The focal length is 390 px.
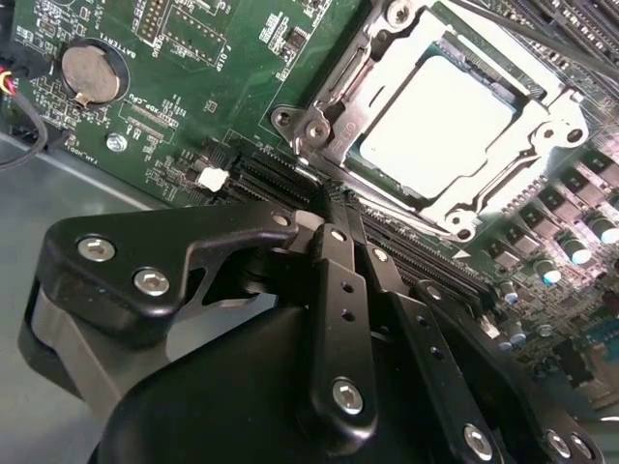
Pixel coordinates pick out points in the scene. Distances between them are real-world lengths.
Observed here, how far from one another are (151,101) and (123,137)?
0.82 inches

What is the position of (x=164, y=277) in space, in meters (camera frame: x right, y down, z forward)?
(-0.027, 0.009, 0.072)

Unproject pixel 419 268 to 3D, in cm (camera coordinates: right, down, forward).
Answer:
(5.3, 1.8, 18.2)

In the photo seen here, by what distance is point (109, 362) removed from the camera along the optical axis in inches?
2.53

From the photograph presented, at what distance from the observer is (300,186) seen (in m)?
0.160

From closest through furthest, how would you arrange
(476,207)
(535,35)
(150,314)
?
(150,314) < (535,35) < (476,207)

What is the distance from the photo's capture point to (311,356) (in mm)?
69

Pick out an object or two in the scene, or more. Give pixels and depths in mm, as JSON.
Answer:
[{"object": "coin battery", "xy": [90, 72], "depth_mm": 134}, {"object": "cpu cover", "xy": [542, 130], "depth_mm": 136}]

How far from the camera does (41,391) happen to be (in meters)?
0.253

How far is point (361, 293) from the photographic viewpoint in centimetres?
9.3

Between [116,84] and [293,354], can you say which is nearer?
[293,354]

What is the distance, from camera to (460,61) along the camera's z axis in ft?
0.418

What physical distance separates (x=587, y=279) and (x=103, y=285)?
206 millimetres

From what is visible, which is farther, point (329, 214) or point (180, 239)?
point (329, 214)

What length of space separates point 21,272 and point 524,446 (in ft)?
0.532

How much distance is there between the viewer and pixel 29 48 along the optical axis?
13.6 centimetres

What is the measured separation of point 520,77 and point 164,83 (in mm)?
126

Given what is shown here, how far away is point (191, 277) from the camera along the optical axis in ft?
0.306
